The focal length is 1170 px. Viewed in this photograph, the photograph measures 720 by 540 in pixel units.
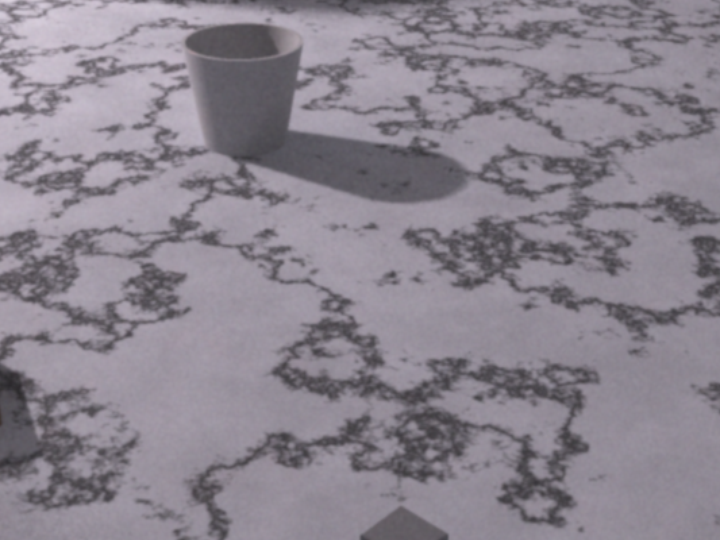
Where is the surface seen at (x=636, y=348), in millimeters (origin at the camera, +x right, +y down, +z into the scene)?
(148, 42, 636)

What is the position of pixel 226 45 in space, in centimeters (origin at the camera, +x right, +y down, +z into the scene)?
(-10.1, -16.9, 87.9)

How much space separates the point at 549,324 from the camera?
0.656 metres

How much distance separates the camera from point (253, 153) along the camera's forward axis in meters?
0.851

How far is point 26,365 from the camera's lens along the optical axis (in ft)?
1.995

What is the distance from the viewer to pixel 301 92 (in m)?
0.970

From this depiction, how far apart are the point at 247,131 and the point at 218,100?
0.031m

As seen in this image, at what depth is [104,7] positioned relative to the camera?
1.177 meters

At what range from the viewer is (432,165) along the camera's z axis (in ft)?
2.769

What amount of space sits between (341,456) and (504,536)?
87mm

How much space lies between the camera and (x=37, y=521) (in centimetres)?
50.2

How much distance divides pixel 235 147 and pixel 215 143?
0.017 m

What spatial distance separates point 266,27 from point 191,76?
79 mm

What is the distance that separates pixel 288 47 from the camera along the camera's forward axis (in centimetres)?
86.7
